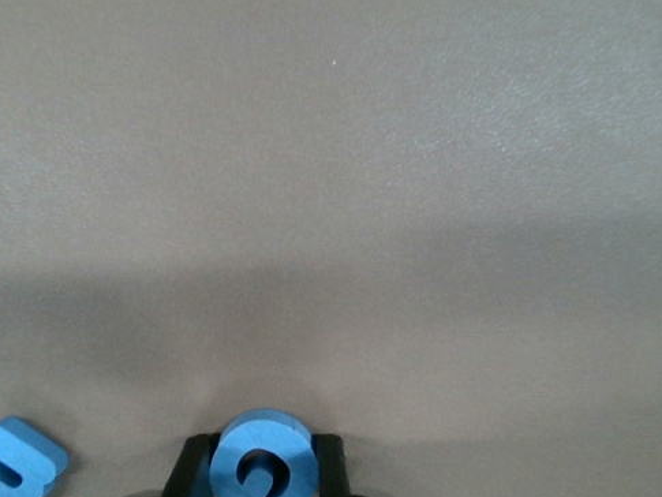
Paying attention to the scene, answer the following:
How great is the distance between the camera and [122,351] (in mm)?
150

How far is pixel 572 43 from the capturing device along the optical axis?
0.151m

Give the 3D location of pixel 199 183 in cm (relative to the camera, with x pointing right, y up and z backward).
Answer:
(-3.7, 1.8, -14.8)

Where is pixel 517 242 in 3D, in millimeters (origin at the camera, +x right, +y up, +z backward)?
(53, 2, -153)

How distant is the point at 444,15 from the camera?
5.87 inches

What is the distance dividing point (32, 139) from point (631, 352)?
0.183 metres

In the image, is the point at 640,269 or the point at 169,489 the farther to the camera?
the point at 640,269

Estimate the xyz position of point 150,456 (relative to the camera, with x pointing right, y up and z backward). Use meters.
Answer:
(-0.054, -0.062, -0.152)

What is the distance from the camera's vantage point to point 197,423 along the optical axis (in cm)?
15.2

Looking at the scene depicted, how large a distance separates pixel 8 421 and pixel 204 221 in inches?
3.24

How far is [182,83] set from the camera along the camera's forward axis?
0.146 meters

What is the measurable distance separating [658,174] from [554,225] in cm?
3.2

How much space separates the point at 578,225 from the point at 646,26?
0.186ft

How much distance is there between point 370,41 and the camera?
0.148m

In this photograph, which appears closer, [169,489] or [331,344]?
[169,489]

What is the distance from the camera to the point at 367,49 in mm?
148

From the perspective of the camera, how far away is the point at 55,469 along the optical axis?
142 millimetres

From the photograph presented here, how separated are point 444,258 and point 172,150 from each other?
0.271 ft

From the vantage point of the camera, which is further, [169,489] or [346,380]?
[346,380]

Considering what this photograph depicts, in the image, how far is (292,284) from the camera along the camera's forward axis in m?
0.151

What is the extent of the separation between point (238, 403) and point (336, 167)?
0.243ft
